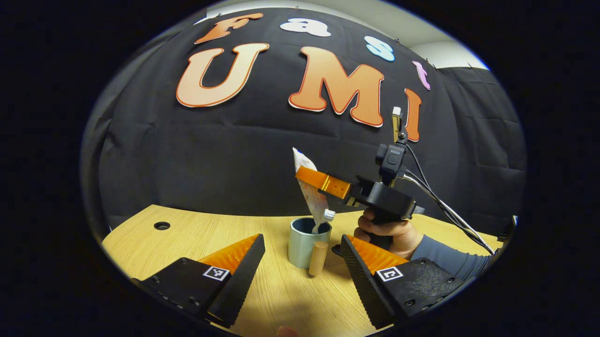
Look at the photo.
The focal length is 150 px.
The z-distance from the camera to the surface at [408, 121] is 508 mm.
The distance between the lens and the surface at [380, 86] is 438 mm.
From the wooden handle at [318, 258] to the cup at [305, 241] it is 44 mm.
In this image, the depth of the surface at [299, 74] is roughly 370 mm.
